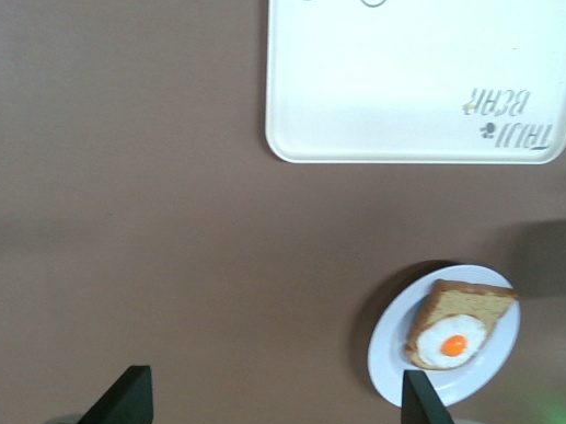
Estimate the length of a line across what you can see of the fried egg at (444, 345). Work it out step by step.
Physical size ≈ 9.1 cm
Endpoints: (420, 357), (484, 326)
Size in pixels = √((484 − 420)² + (357 − 326)²) = 71 px
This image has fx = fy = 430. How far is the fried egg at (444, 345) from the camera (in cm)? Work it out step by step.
Depth = focal length × physical size / size in pixels = 430 × 9.1 / 71 = 55.1 cm
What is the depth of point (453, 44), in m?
0.455
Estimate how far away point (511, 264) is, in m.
0.582
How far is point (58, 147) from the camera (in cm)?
39.0
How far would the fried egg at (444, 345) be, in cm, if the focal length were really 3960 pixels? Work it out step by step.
Depth = focal length × physical size / size in pixels = 3960 × 9.1 / 71 = 507.5 cm
